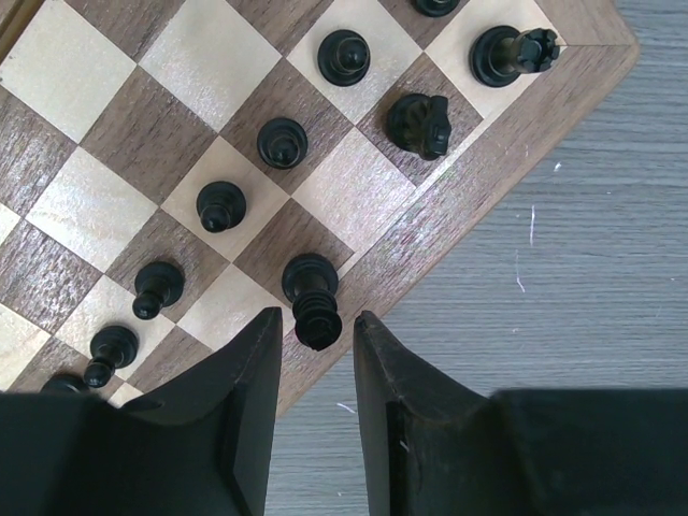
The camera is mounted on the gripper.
Check: pixel (613, 182) nearer than 40 cm to camera? True or false?
=> true
Estimate, in the real 3D scene, the distance from pixel (309, 335) to pixel (358, 124). Answer in centimeters.
=> I'd say 6.9 cm.
Please tell me the depth of pixel (358, 124) as seen from the camera. Answer in centimeters.
=> Estimated at 14.9 cm.
checking depth order, pixel (157, 271) or pixel (309, 335) nearer the camera?
=> That's pixel (309, 335).
I need to know which of pixel (427, 377) and pixel (258, 298) is farther from the camera.
=> Farther: pixel (258, 298)
